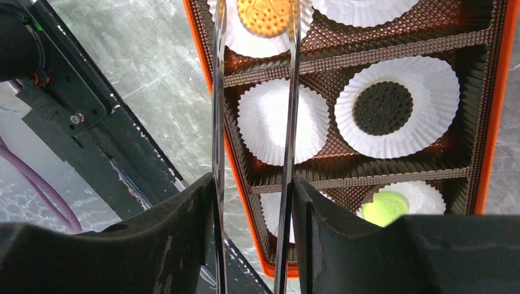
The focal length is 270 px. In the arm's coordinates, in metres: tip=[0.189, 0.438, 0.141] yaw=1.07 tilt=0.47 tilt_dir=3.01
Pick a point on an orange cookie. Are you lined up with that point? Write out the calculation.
Orange cookie: at (264, 15)
Where the gripper would land: (281, 113)
Offset right in the image: about -0.014 m
Offset up in the image: about 0.084 m
Image right, in the arm's axes = (cos(yaw), sin(yaw)) = (cos(1.07), sin(1.07)) = (0.480, 0.877)
Image up, in the arm's axes = (-sin(yaw), cos(yaw)) = (-0.877, 0.480)
Move = offset right * image right + offset up * image up = -0.014 * (0.480, 0.877) + 0.084 * (-0.877, 0.480) = (-0.080, 0.028) m
Target = tip + move = (0.189, 0.438) + (-0.080, 0.028) = (0.109, 0.466) m
Distance to move = sqrt((-0.080)^2 + 0.028^2) = 0.085 m
Lined up (within 0.02 m)? 0.085 >= 0.02, so no
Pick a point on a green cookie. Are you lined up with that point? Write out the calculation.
Green cookie: at (385, 207)
Where the gripper would land: (281, 113)
Offset right in the image: about 0.111 m
Offset up in the image: about -0.097 m
Image right, in the arm's axes = (cos(yaw), sin(yaw)) = (cos(1.07), sin(1.07)) = (0.480, 0.877)
Image up, in the arm's axes = (-sin(yaw), cos(yaw)) = (-0.877, 0.480)
Move = offset right * image right + offset up * image up = 0.111 * (0.480, 0.877) + (-0.097) * (-0.877, 0.480) = (0.138, 0.051) m
Target = tip + move = (0.189, 0.438) + (0.138, 0.051) = (0.327, 0.489) m
Distance to move = sqrt(0.138^2 + 0.051^2) = 0.147 m
Lined up (within 0.02 m)? 0.147 >= 0.02, so no
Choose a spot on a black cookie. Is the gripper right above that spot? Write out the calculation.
Black cookie: at (382, 107)
Where the gripper would land: (281, 113)
Offset right in the image: about 0.090 m
Offset up in the image: about 0.011 m
Image right, in the arm's axes = (cos(yaw), sin(yaw)) = (cos(1.07), sin(1.07)) = (0.480, 0.877)
Image up, in the arm's axes = (-sin(yaw), cos(yaw)) = (-0.877, 0.480)
Move = offset right * image right + offset up * image up = 0.090 * (0.480, 0.877) + 0.011 * (-0.877, 0.480) = (0.034, 0.084) m
Target = tip + move = (0.189, 0.438) + (0.034, 0.084) = (0.223, 0.522) m
Distance to move = sqrt(0.034^2 + 0.084^2) = 0.091 m
Lined up (within 0.02 m)? 0.091 >= 0.02, so no
